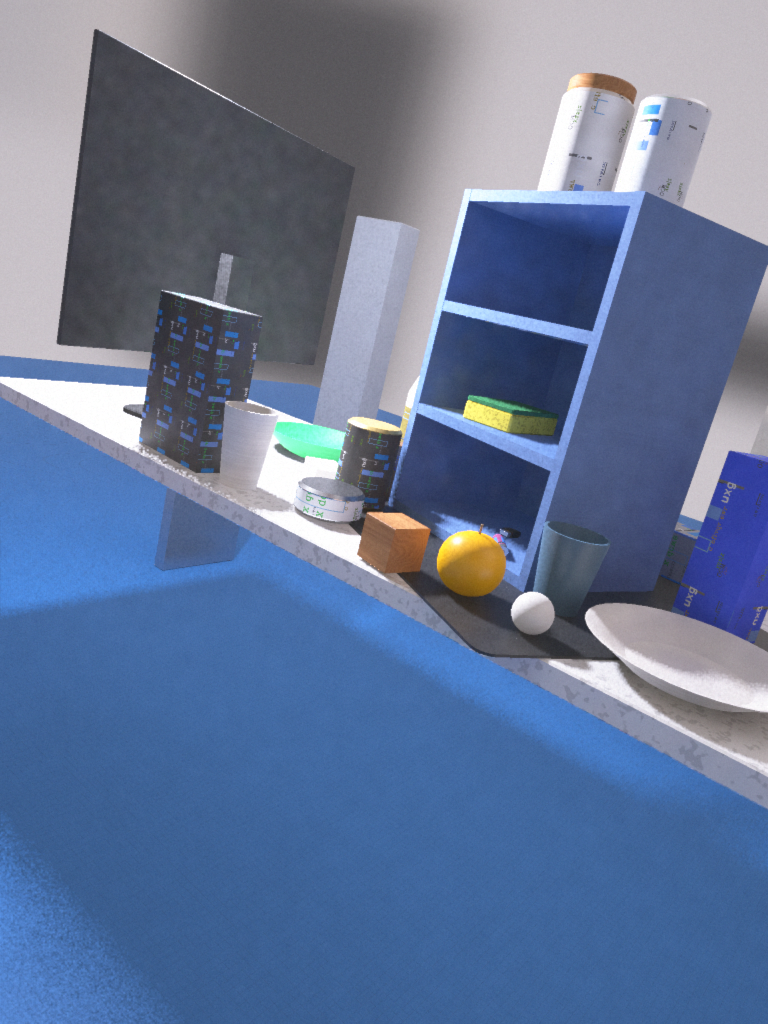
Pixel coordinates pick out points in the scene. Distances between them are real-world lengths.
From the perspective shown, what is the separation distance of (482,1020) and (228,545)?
1607 millimetres

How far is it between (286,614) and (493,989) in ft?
3.948

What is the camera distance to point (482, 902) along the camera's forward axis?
49.18 inches

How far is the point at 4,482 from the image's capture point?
103.80 inches

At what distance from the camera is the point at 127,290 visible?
1076 millimetres

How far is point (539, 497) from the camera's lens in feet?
3.705

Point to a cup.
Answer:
(245, 443)

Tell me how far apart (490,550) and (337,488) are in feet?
0.833

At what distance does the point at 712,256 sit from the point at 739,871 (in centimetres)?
124.1

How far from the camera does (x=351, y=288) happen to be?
8.949ft

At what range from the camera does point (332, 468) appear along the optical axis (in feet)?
3.610

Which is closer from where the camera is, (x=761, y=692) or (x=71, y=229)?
(x=761, y=692)

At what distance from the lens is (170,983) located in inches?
38.61

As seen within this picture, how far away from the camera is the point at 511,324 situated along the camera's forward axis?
87.2 centimetres

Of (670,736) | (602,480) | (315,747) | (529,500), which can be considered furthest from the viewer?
(315,747)

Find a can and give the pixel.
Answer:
(369, 459)

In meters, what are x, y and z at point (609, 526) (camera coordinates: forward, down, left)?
(0.871, 0.017, -0.257)

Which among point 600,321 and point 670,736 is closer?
point 670,736

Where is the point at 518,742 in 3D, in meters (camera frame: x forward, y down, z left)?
(1.768, 0.534, -0.311)
